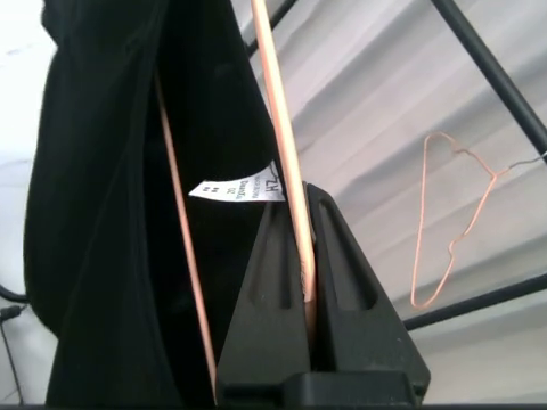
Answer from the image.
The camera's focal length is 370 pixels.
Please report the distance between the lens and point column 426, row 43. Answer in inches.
48.8in.
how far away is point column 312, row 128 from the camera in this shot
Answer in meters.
1.619m.
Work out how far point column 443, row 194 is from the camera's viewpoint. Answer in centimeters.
125.7cm.
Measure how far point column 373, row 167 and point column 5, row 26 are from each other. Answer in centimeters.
147.0cm.
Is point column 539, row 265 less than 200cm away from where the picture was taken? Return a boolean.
True
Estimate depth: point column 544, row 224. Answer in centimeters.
102.7cm.
